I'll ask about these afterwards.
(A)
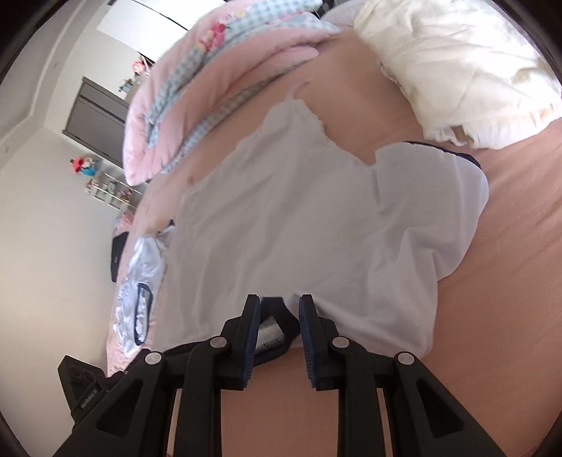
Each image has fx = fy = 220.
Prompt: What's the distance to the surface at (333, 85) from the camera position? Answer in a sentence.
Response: The picture puts the surface at (333, 85) at a depth of 29.8 cm.

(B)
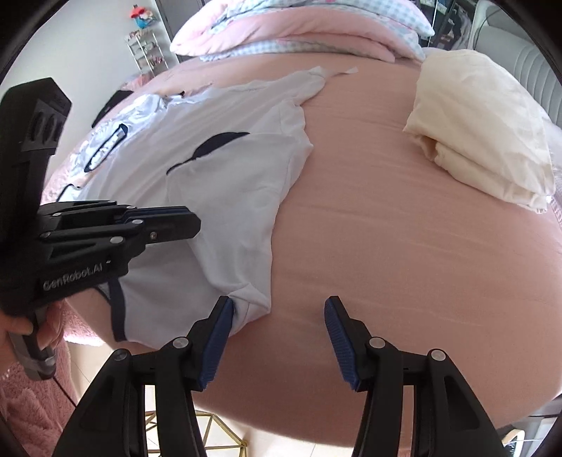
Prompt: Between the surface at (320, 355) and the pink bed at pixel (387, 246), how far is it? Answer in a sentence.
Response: distance from the pink bed at pixel (387, 246) to the surface at (320, 355) is roughly 7.4 cm

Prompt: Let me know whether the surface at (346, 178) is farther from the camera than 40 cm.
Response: No.

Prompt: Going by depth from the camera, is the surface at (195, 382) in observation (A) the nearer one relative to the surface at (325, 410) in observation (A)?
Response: Yes.

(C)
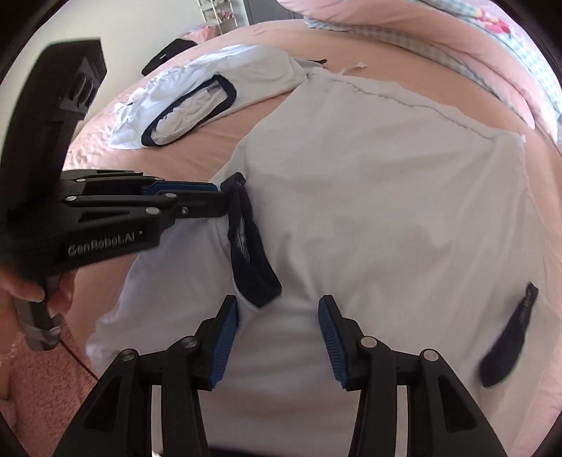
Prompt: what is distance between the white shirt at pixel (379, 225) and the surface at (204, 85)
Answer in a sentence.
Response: The vector from the white shirt at pixel (379, 225) to the surface at (204, 85) has a length of 33.0 cm.

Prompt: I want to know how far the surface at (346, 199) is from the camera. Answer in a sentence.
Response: Along the camera's viewing axis, the surface at (346, 199) is 14.7 cm out.

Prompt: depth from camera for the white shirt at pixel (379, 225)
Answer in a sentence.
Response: Looking through the camera, the white shirt at pixel (379, 225) is about 13.4 cm away.

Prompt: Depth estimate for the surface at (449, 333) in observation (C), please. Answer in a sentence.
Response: The surface at (449, 333) in observation (C) is at a depth of 9.6 cm.

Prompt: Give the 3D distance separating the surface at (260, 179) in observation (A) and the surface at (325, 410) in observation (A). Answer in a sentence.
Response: Taking depth into account, the surface at (260, 179) in observation (A) and the surface at (325, 410) in observation (A) are 28.4 cm apart.

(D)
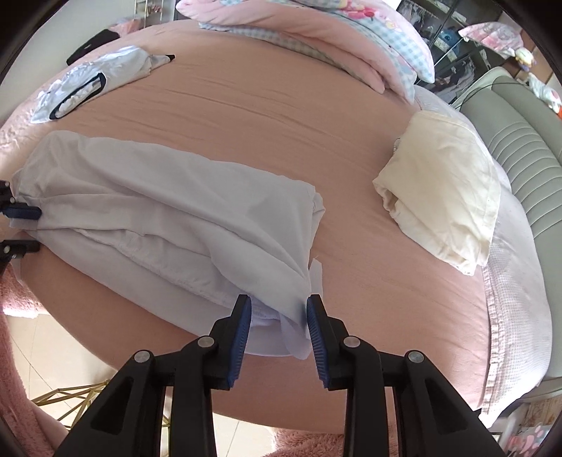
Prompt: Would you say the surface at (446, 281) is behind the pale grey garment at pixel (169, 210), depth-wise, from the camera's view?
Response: Yes.

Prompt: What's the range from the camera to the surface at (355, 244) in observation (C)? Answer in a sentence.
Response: The surface at (355, 244) in observation (C) is at a depth of 13.1 cm.

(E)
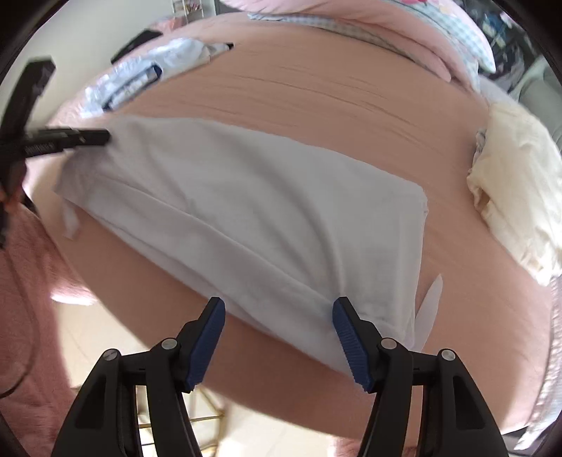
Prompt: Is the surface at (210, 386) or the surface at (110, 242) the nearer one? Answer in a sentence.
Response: Of the surface at (210, 386) and the surface at (110, 242), the lower depth value goes to the surface at (210, 386).

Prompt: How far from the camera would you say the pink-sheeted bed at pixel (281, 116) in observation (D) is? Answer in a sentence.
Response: The pink-sheeted bed at pixel (281, 116) in observation (D) has a depth from the camera of 29.5 cm.

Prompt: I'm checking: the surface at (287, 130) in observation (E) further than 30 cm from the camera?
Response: No.

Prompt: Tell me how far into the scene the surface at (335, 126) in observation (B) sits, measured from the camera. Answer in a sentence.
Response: Measured from the camera, the surface at (335, 126) in observation (B) is 20.0 cm away.

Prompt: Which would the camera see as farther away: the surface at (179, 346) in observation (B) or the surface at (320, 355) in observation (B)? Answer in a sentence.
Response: Comparing how far the surface at (179, 346) in observation (B) and the surface at (320, 355) in observation (B) are from the camera, the farther is the surface at (320, 355) in observation (B).

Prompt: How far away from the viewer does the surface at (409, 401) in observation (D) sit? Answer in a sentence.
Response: The z-distance from the camera to the surface at (409, 401) in observation (D) is 4.8 cm.

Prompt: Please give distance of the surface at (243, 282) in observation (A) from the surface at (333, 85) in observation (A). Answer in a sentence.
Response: The Euclidean distance from the surface at (243, 282) in observation (A) to the surface at (333, 85) in observation (A) measures 35.4 cm.

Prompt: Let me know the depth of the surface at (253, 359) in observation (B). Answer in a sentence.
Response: The surface at (253, 359) in observation (B) sits 10.0 cm from the camera.

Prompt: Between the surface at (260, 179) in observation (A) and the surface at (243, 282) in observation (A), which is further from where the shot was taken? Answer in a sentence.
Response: As for the surface at (243, 282) in observation (A) and the surface at (260, 179) in observation (A), the farther away is the surface at (260, 179) in observation (A).

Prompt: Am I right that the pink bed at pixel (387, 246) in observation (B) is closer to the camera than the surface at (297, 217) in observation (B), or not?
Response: Yes.

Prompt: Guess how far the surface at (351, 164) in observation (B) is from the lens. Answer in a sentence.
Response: The distance from the camera to the surface at (351, 164) in observation (B) is 16.2 cm.

